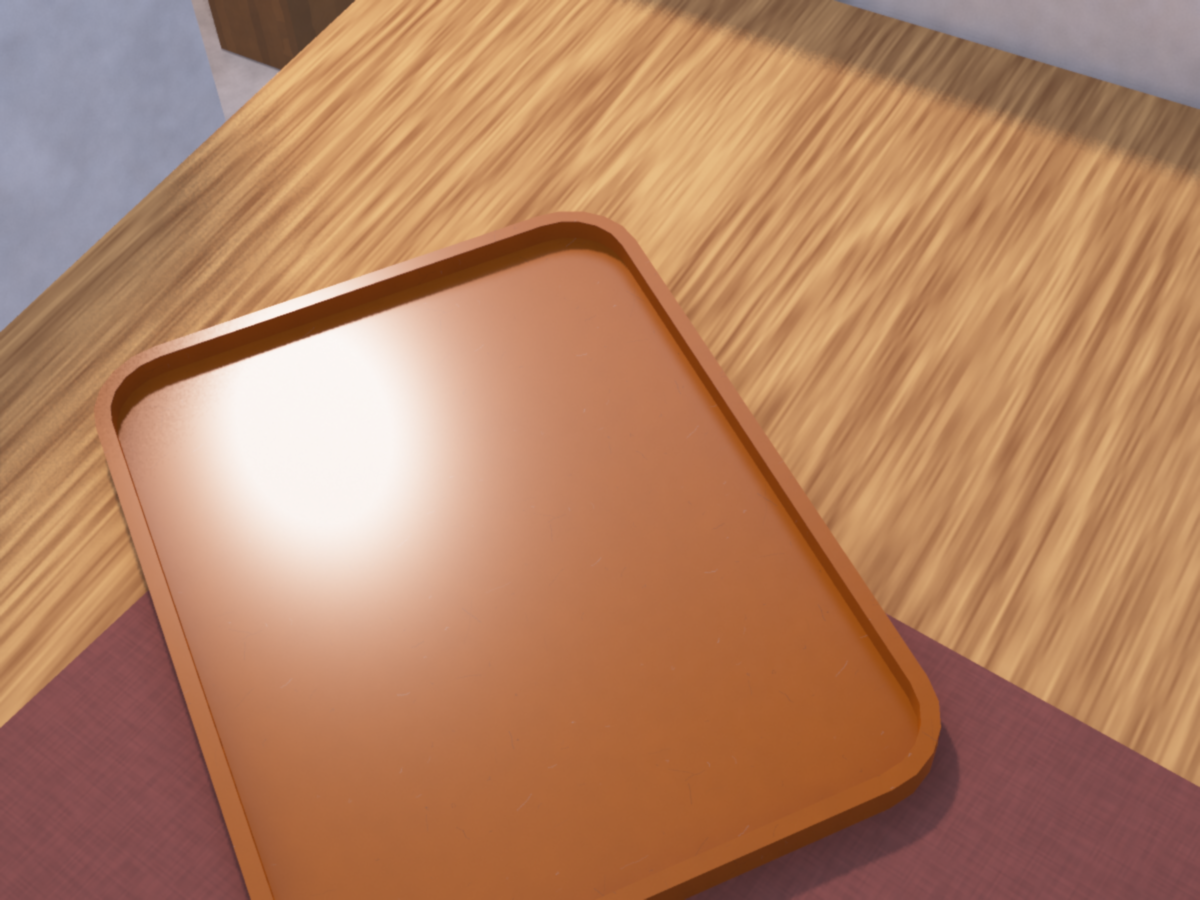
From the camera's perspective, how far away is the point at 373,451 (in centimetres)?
59.3

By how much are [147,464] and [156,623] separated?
66 mm

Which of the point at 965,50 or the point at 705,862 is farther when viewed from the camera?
the point at 965,50

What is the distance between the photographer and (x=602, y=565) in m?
0.557

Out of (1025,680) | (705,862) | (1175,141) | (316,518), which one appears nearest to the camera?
(705,862)

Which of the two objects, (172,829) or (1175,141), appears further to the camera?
(1175,141)

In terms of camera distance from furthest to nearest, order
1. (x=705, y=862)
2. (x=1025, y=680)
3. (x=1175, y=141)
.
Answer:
(x=1175, y=141), (x=1025, y=680), (x=705, y=862)

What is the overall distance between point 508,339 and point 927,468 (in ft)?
0.520

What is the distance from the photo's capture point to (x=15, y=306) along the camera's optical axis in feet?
3.220

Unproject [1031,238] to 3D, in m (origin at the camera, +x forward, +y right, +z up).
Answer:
(0.647, 0.164, 0.081)

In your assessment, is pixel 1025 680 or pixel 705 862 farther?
pixel 1025 680

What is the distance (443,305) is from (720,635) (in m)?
0.178

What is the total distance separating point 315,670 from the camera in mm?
537

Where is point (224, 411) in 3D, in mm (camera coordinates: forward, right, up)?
(608, -134, 14)

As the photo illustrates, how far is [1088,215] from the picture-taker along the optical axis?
2.144ft

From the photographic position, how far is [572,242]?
65.3cm

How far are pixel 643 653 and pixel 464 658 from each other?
0.057 m

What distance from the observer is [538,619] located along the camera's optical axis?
1.786 feet

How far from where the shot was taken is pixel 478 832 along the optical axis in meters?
0.498

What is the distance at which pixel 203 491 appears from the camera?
23.05 inches

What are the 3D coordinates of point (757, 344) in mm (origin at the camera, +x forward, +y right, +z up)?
(620, 57, 38)

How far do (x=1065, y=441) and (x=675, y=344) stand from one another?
14.1cm

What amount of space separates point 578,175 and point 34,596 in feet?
0.877
